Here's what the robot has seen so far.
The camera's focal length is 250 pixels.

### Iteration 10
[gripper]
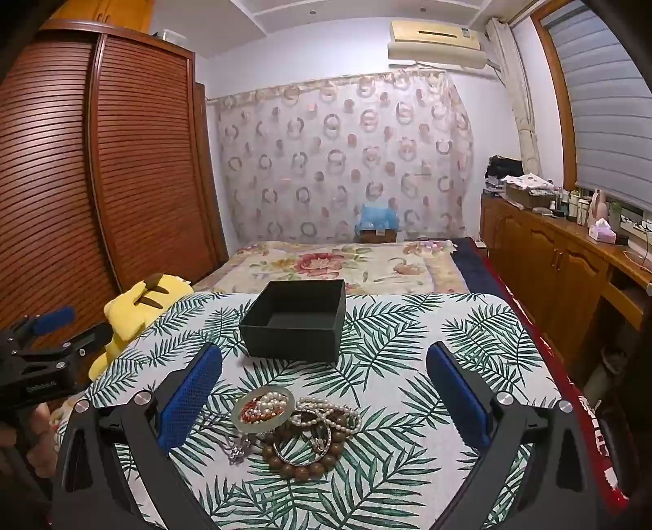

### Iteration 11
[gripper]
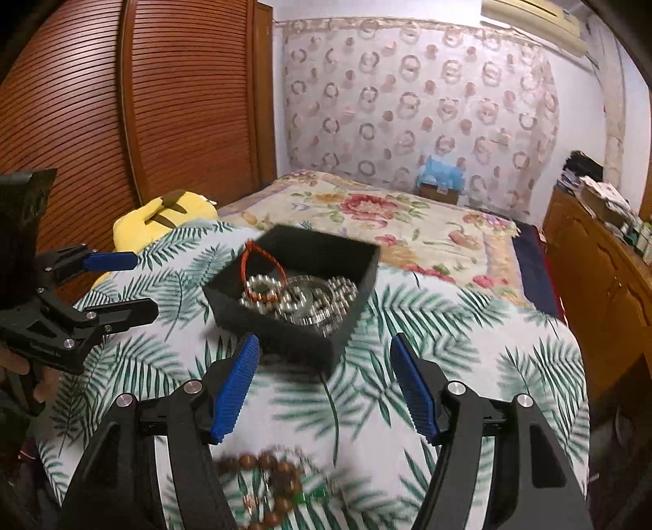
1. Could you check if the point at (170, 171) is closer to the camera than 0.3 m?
no
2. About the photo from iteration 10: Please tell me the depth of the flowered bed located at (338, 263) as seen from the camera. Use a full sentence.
Looking through the camera, the flowered bed located at (338, 263) is about 1.33 m away.
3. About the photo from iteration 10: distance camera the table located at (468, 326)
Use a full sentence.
Judging by eye, the table located at (468, 326) is 0.33 m from the camera.
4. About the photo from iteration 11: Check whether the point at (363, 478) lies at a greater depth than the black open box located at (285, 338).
no
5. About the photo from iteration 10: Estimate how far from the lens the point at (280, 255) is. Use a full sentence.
The distance from the camera to the point at (280, 255) is 1.47 m.
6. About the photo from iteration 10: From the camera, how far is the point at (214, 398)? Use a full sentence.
Judging by eye, the point at (214, 398) is 0.27 m from the camera.
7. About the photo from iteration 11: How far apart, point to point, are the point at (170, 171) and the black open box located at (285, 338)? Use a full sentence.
The straight-line distance between the point at (170, 171) and the black open box located at (285, 338) is 0.97 m.
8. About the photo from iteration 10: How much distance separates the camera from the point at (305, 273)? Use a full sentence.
The point at (305, 273) lies at roughly 1.25 m from the camera.
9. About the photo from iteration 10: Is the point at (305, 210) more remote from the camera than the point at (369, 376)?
yes
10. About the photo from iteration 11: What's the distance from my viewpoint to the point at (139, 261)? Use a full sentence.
Looking through the camera, the point at (139, 261) is about 0.34 m away.
